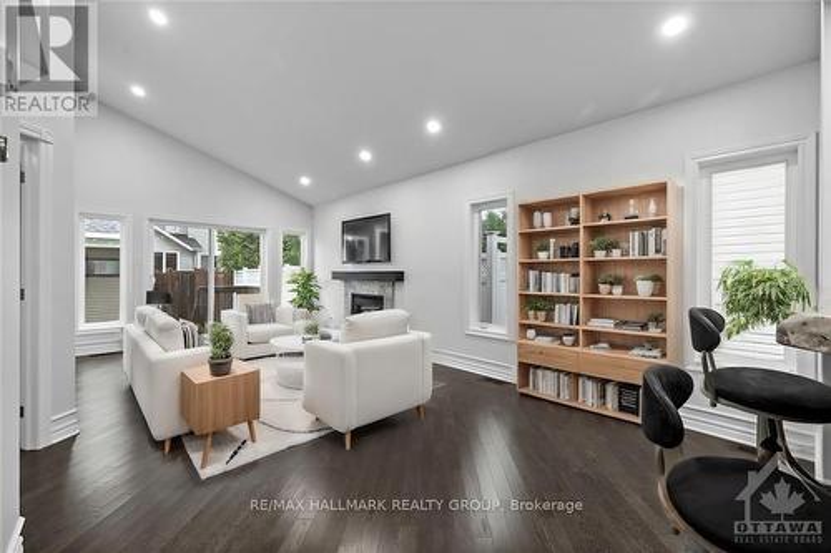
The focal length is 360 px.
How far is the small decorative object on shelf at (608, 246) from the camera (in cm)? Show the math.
Endpoints: (591, 250), (622, 250)
Real size ≈ 28.3 cm
Apparent size = 622 − 591 = 31 px
Distance from the camera = focal length × real size ÷ apparent size = 360 × 28.3 ÷ 31 = 328.6 cm
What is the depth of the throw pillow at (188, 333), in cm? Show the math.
Endpoints: (184, 319), (190, 348)
Real size ≈ 26.5 cm
Apparent size = √((190 − 184)² + (348 − 319)²) = 30 px
Distance from the camera = focal length × real size ÷ apparent size = 360 × 26.5 ÷ 30 = 318.0 cm
